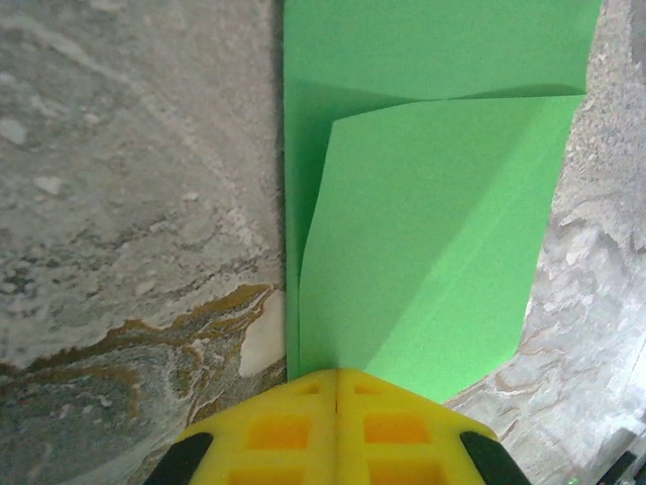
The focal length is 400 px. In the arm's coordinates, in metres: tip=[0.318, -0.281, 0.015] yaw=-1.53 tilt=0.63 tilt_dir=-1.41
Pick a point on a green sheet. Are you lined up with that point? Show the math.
Green sheet: at (359, 56)
Spot straight below the gripper: (330, 388)
Gap right in the image ≈ 0.004 m
Gap up in the image ≈ 0.071 m
Image right, in the arm's axes = (cos(yaw), sin(yaw)) = (cos(-1.53), sin(-1.53)) = (0.041, -0.999)
Image up, in the arm's axes = (-sin(yaw), cos(yaw)) = (0.999, 0.041)
Move = gap right × image right + gap up × image up = 0.004 × (0.041, -0.999) + 0.071 × (0.999, 0.041) = (0.071, -0.001) m
New position = tip + move = (0.318, -0.281) + (0.071, -0.001) = (0.389, -0.282) m
Length of the move = √(0.071² + (-0.001)²) = 0.071 m
Lined up (within 0.02 m)? 0.071 ≥ 0.02, so no
